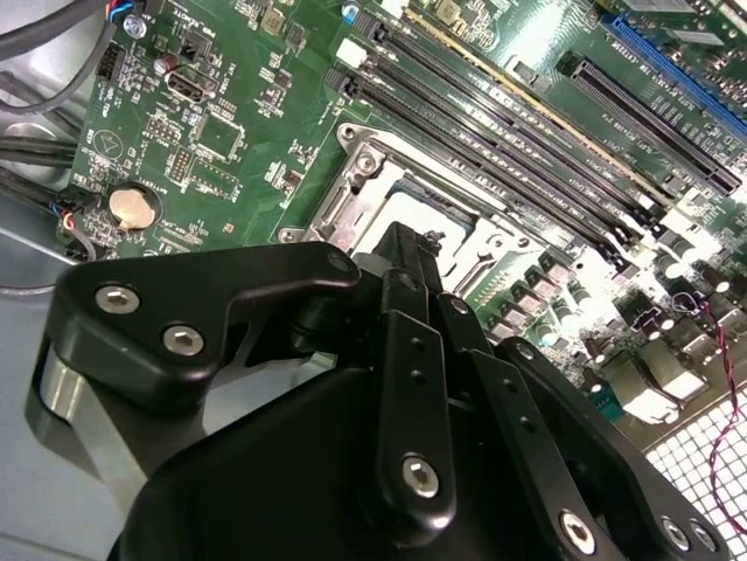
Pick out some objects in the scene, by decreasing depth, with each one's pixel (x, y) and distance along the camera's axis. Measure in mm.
1. black cable: [18, 186], 221 mm
2. black cable: [32, 158], 208 mm
3. black cable: [26, 144], 205 mm
4. black cable: [15, 84], 197 mm
5. black expansion slot: [476, 167], 194 mm
6. green motherboard: [572, 164], 191 mm
7. black memory slot: [472, 149], 190 mm
8. black memory slot: [463, 123], 184 mm
9. black memory slot: [405, 48], 168 mm
10. black expansion slot: [585, 74], 166 mm
11. black memory slot: [425, 33], 166 mm
12. black cable: [105, 36], 149 mm

